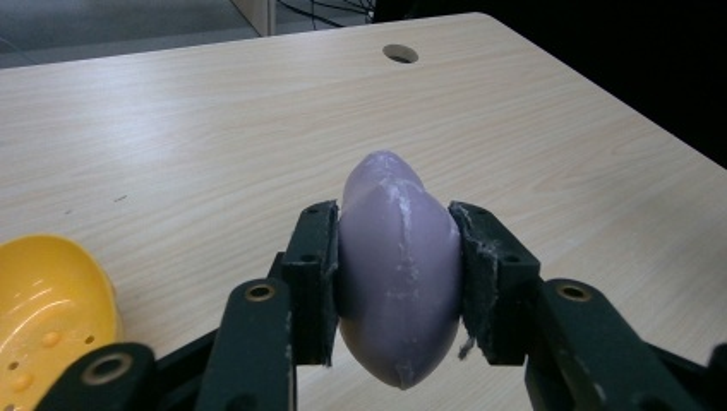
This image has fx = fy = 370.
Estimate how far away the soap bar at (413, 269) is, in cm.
8.5
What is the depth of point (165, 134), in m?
0.330
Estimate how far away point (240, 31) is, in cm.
190.9
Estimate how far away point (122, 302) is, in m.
0.231
